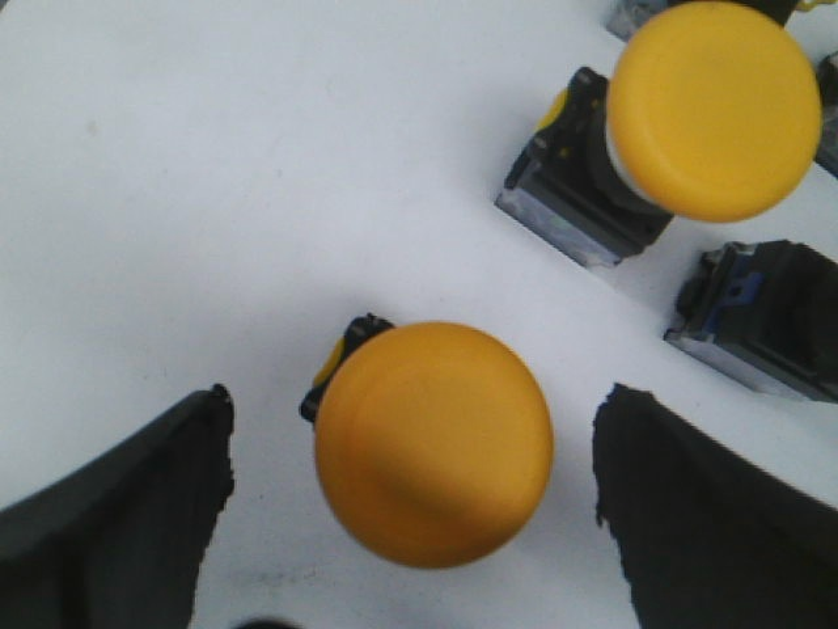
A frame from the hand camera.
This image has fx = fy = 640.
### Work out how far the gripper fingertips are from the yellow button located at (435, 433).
~1.8 centimeters

